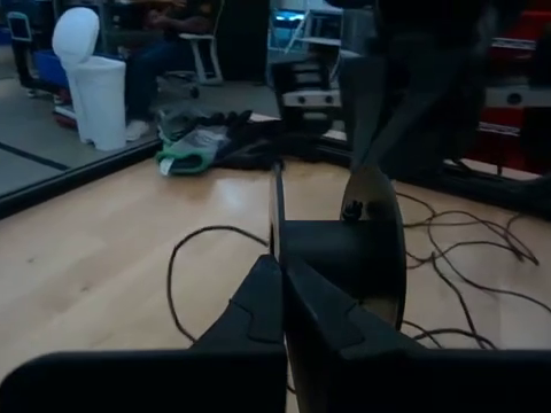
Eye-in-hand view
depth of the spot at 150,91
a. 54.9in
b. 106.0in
b
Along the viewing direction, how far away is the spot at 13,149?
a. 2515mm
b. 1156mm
a
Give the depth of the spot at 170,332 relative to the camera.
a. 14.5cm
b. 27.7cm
b
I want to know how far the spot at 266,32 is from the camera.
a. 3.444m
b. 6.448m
a
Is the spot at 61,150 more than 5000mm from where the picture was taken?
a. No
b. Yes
a
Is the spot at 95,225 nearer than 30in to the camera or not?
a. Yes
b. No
a
